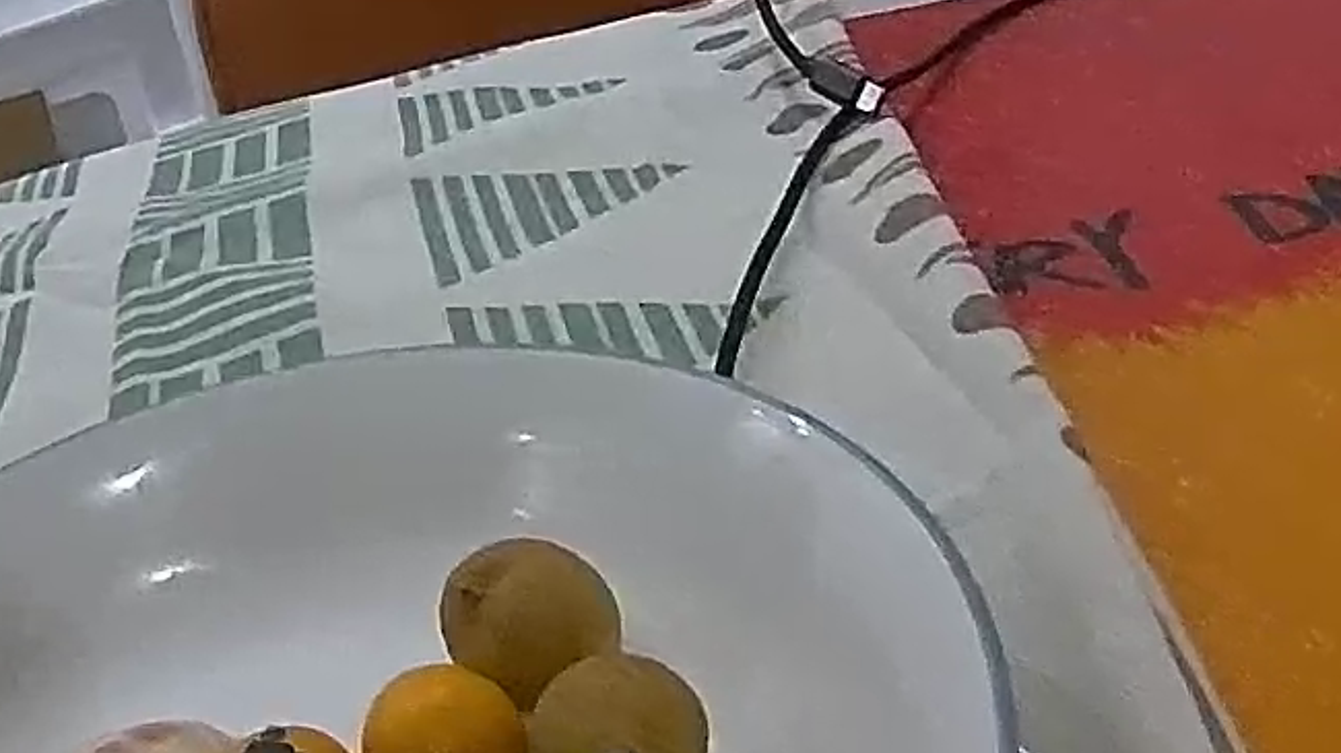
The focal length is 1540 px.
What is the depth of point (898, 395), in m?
0.28
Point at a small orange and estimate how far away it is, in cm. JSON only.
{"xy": [438, 733], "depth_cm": 21.0}
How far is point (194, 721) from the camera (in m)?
0.26
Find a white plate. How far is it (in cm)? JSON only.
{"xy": [244, 555], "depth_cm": 27.1}
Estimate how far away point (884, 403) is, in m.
0.28
